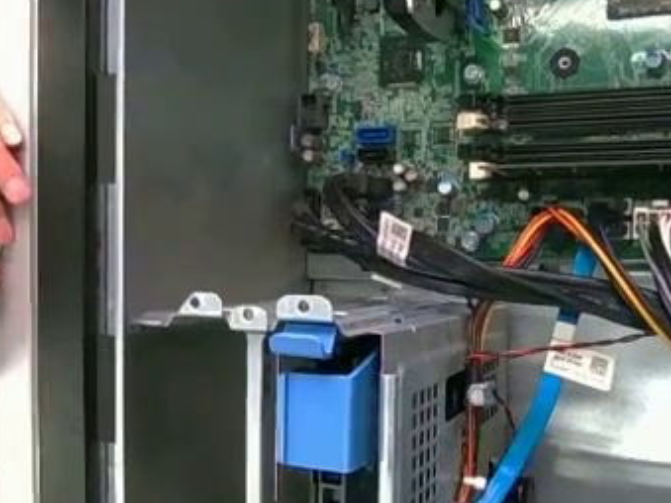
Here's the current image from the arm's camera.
the spot at pixel <20, 175> z-depth: 18.9 inches.
camera-to-spot at pixel <466, 30> distance: 13.5 inches.
camera proximity the spot at pixel <10, 270> vs the spot at pixel <602, 452>: The spot at pixel <602, 452>.
the spot at pixel <299, 202> depth: 14.4 inches.
deeper object, the spot at pixel <646, 438> vs the spot at pixel <386, 434>: The spot at pixel <646, 438>.
Euclidean distance the spot at pixel <602, 452> to the spot at pixel <299, 202>: 6.9 inches.
